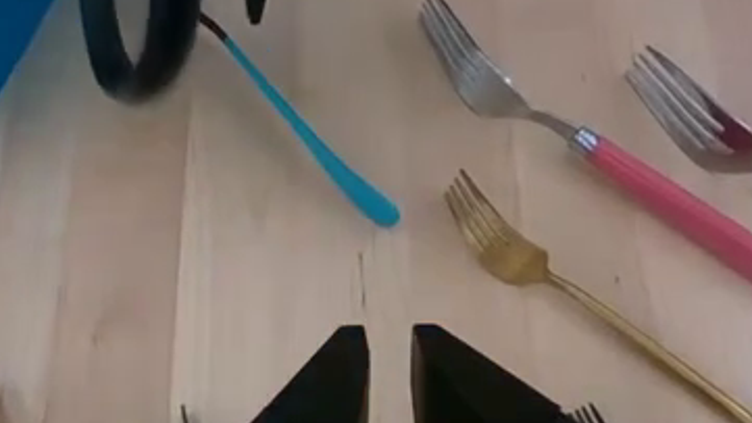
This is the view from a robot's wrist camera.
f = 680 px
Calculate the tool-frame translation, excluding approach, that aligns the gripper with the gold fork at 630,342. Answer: It's 110 millimeters right and 74 millimeters down in the gripper's frame.
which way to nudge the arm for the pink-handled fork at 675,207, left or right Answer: Right!
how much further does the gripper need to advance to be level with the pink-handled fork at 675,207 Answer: Close to 160 millimeters.
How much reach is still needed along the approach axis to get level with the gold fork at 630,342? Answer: About 137 millimeters.
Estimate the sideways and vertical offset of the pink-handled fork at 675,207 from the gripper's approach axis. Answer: You'd move 130 millimeters right and 26 millimeters down.
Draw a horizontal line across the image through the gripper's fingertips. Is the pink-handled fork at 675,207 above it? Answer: Yes.
